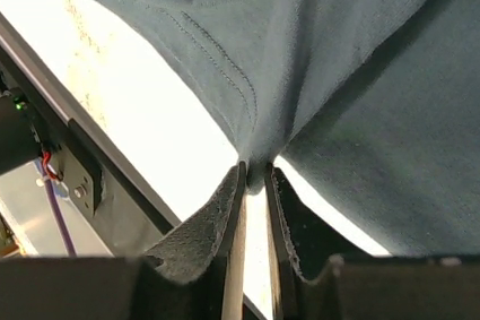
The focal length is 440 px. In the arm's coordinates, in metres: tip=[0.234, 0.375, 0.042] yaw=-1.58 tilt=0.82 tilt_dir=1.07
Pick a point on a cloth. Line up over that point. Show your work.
Cloth: at (392, 16)
Going straight down, the gripper lands at: (261, 172)
Offset right in the image ~ 0.033 m
Offset up in the image ~ 0.058 m
Image right, in the arm's axes = (cos(yaw), sin(yaw)) = (cos(-1.58), sin(-1.58)) = (-0.009, -1.000)
Image up, in the arm's axes = (-sin(yaw), cos(yaw)) = (1.000, -0.009)
Move = offset right * image right + offset up * image up = 0.033 * (-0.009, -1.000) + 0.058 * (1.000, -0.009) = (0.058, -0.034) m
New position = tip + move = (0.234, 0.375) + (0.058, -0.034) = (0.292, 0.341) m
Distance to move = sqrt(0.058**2 + (-0.034)**2) = 0.067 m
Lined up before moving (within 0.02 m)? 0.067 >= 0.02, so no
